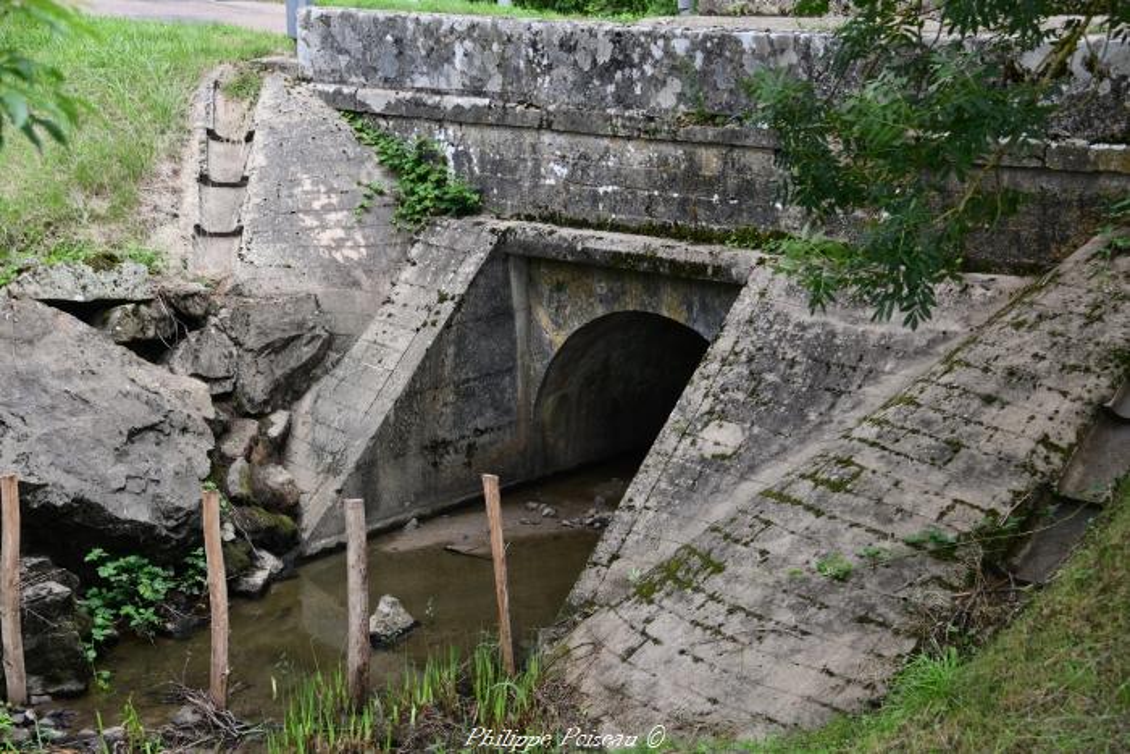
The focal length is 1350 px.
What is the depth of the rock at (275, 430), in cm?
1189.1
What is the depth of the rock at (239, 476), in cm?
1109.4
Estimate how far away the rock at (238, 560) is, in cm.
1069.5
